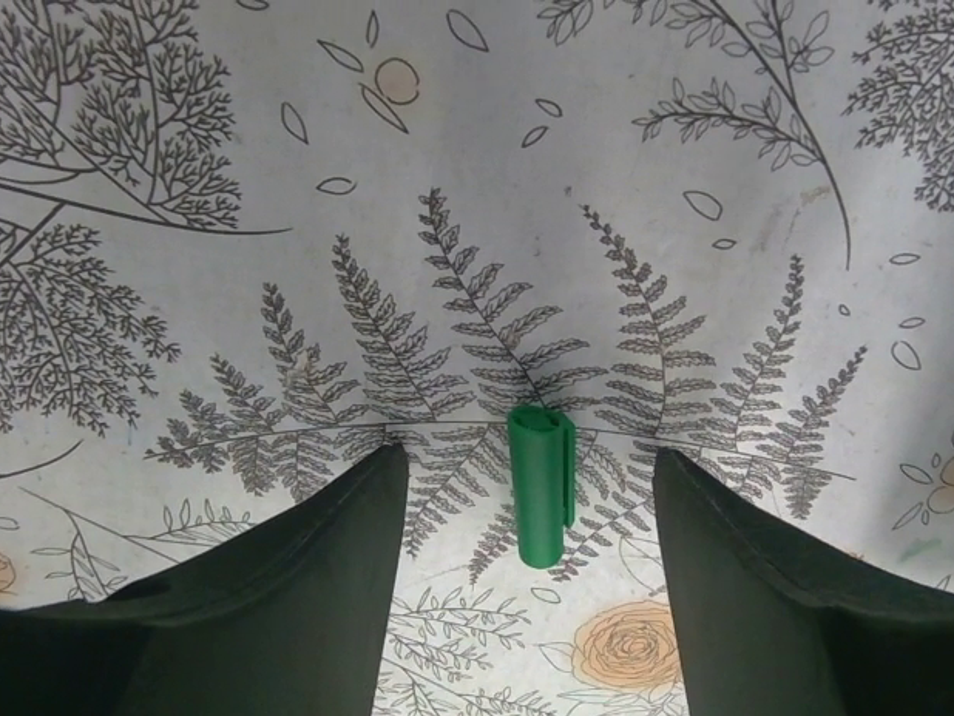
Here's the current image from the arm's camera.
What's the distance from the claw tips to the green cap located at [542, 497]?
0.9 cm.
